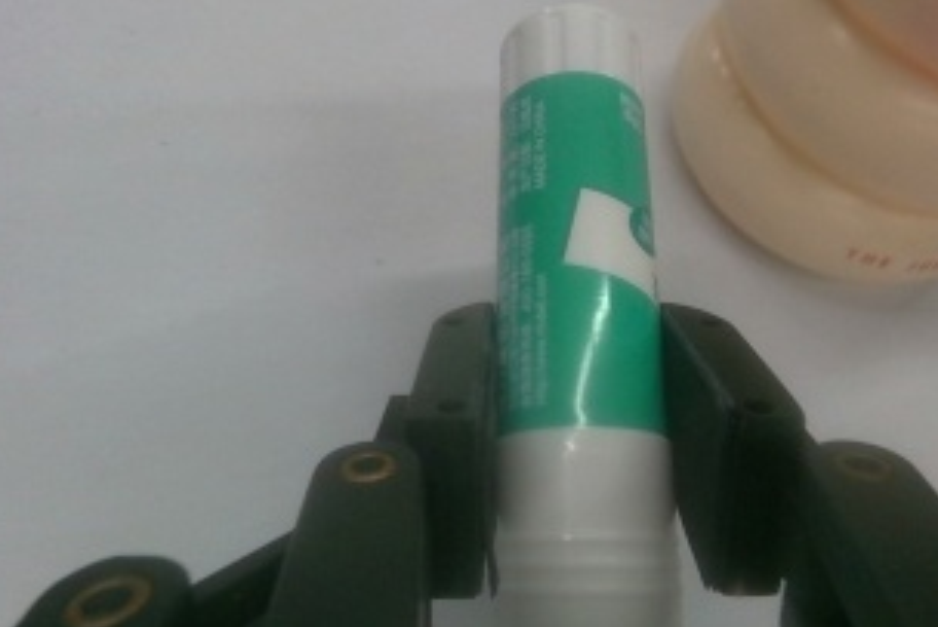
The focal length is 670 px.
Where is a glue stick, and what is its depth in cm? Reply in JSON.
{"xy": [587, 511], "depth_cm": 7.6}
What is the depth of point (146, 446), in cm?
13.9
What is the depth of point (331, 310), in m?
0.159
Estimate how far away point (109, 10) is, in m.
0.187
